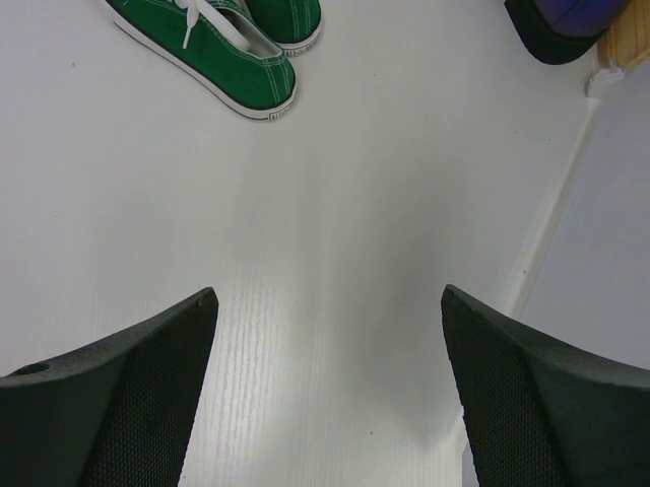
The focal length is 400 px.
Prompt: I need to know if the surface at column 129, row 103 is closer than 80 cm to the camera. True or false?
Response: true

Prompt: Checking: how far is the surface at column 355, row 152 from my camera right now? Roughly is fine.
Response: about 37 cm

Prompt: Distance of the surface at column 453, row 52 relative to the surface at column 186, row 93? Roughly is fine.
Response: about 26 cm

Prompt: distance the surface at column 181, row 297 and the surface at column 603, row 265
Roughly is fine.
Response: about 39 cm

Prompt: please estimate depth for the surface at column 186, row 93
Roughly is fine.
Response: about 37 cm

